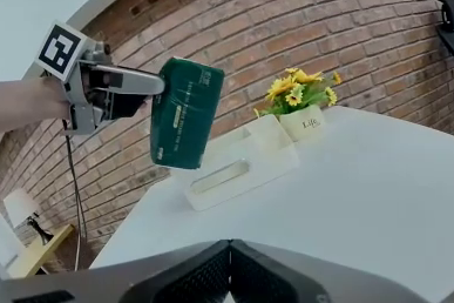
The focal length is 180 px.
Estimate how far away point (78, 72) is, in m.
0.171
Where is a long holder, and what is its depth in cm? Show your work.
Location: (237, 168)
Edges: (181, 188), (289, 138)
Apparent span = √((289 − 181)² + (188 − 138)²) = 119 px
Real span ≈ 23.9 cm
Distance = focal length × real span ÷ apparent span = 180 × 23.9 ÷ 119 = 36.2 cm
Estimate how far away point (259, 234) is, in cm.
23.8
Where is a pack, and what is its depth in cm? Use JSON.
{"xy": [184, 112], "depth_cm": 23.6}
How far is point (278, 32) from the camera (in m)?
0.510
